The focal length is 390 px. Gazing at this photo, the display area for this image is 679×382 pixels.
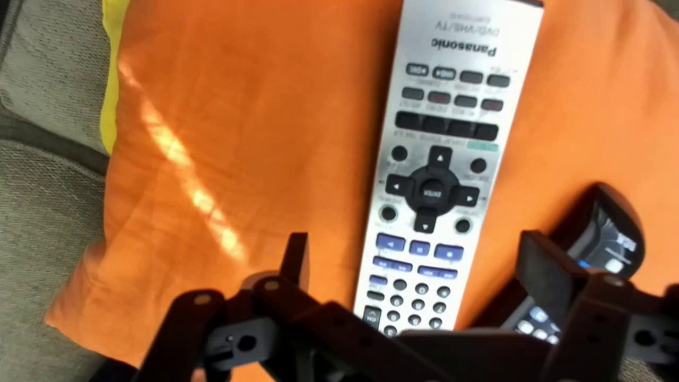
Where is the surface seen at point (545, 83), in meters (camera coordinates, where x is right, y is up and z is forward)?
(0.093, 0.051, 0.179)

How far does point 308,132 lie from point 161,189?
0.253 feet

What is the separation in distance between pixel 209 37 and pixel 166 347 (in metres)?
0.12

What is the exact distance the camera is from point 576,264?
0.419 feet

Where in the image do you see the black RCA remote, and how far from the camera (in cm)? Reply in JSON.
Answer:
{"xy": [612, 233], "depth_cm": 19.2}

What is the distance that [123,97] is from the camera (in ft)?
0.58

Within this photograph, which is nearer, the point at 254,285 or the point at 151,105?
the point at 254,285

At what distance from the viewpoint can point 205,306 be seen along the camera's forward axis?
0.10m

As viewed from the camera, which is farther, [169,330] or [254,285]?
[254,285]

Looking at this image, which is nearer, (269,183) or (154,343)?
(154,343)

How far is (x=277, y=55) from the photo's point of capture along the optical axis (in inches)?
6.39

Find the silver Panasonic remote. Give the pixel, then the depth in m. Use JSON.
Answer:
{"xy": [435, 159], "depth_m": 0.163}

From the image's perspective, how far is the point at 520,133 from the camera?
0.597ft

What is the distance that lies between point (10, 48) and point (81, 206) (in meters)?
0.15

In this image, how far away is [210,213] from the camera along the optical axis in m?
0.18

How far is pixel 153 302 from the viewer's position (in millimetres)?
213

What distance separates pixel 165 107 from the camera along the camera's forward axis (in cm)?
17.1

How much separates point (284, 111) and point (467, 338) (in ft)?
0.38

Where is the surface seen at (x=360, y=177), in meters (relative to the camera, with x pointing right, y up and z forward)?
(0.008, 0.007, 0.173)
